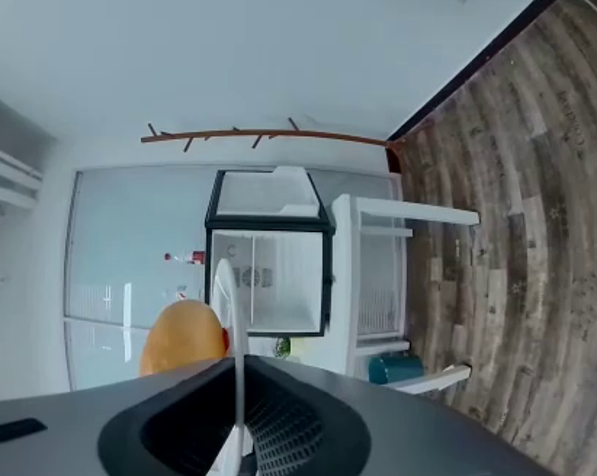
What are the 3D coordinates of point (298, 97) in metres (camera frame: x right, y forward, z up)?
(0.029, 1.134, 0.780)

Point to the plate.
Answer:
[236,318]

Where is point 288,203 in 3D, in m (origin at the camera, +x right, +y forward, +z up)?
(-0.037, 0.858, 0.133)

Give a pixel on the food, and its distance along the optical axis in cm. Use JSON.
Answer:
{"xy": [183, 334], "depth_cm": 11.4}

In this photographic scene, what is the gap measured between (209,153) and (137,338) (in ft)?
4.181

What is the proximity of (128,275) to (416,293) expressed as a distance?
1.818 meters

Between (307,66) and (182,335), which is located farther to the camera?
(307,66)

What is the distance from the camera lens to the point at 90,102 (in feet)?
2.592

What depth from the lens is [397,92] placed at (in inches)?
42.86

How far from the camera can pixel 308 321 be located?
0.858 metres

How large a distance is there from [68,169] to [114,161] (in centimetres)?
40.3

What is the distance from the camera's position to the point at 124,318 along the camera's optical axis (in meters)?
1.024

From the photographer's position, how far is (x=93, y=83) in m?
0.682

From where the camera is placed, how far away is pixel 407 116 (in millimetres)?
1298

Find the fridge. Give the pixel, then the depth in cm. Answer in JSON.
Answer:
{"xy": [272, 266], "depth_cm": 98.8}

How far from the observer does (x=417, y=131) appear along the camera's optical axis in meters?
1.355

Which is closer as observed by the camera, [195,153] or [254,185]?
[254,185]

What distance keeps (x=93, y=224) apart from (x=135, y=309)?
2.120 feet

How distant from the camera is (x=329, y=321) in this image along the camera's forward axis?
83.0 cm

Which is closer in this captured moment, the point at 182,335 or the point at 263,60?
the point at 182,335
